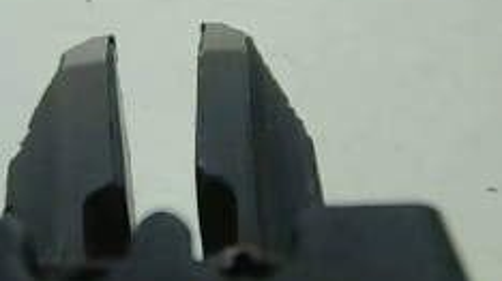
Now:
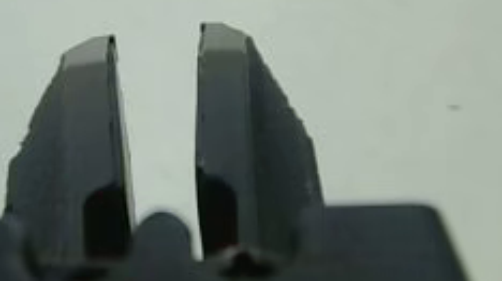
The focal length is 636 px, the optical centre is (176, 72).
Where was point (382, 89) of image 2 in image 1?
[401, 161]
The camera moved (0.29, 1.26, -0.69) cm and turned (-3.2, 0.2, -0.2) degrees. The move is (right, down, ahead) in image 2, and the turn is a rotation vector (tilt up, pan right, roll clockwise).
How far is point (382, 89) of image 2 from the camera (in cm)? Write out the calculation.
Match in image 1: (401, 161)
Lens distortion: small
Without the rotation = (401, 161) rotated by (3.2, -0.2, 0.2) degrees = (397, 126)
Parallax in y = 126 - 89 = 37 px
Pixels from centre = 126 - 72 = 54 px
Depth = (focal length * move down - pixels from centre * move ahead) / parallax = (636 * 1.26 - 54 * (-0.69)) / 37 = (801.36 - (-37.26)) / 37 = 838.62 / 37 = 22.7 cm
